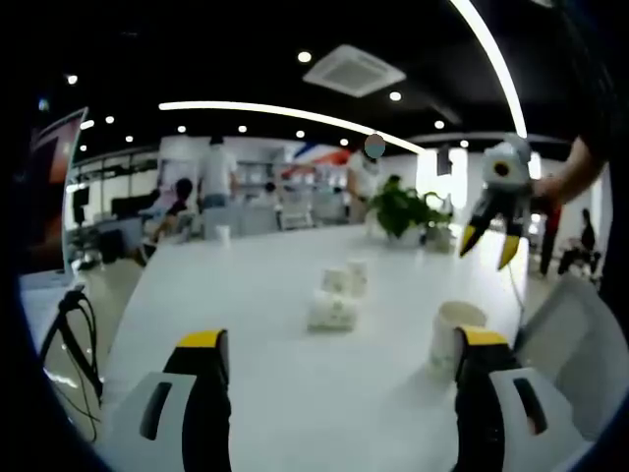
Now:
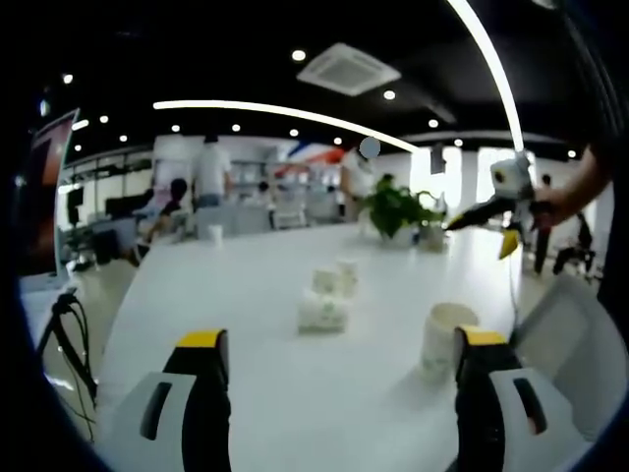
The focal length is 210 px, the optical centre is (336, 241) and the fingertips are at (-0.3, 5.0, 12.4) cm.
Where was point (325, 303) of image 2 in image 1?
[334, 302]
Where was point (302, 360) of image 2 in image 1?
[310, 358]
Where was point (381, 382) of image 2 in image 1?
[390, 379]
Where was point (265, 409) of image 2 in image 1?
[271, 406]
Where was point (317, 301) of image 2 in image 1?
[327, 300]
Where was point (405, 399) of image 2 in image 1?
[412, 398]
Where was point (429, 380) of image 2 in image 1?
[438, 377]
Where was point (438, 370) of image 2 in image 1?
[447, 367]
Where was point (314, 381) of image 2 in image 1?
[322, 378]
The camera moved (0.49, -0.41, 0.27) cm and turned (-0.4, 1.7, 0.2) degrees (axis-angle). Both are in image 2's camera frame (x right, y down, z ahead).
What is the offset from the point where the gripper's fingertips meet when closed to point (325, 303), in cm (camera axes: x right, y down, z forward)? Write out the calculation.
Same point in image 1: (334, 302)
Lens distortion: small
With the camera's turn undone = (334, 302) rotated by (0.4, -1.7, -0.2) degrees = (328, 300)
Shift in x = 328 - 325 = 3 px, too small to triangulate
Depth ≈ 33.9 cm
Right of the camera ≈ -2.0 cm
Down from the camera ≈ 10.3 cm
Offset = (right, down, depth) - fingertips = (-2.0, 10.3, 33.9) - (-0.3, 5.0, 12.4) = (-1.7, 5.3, 21.5) cm
Would the fingertips close on that exact spot? no
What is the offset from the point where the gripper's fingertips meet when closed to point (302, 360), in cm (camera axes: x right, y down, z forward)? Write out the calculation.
Same point in image 1: (310, 358)
Lens distortion: too large to triangulate
Depth ≈ 27.3 cm
Right of the camera ≈ -5.2 cm
Down from the camera ≈ 17.6 cm
Offset = (right, down, depth) - fingertips = (-5.2, 17.6, 27.3) - (-0.3, 5.0, 12.4) = (-4.9, 12.6, 14.9) cm
Would the fingertips close on that exact spot? no
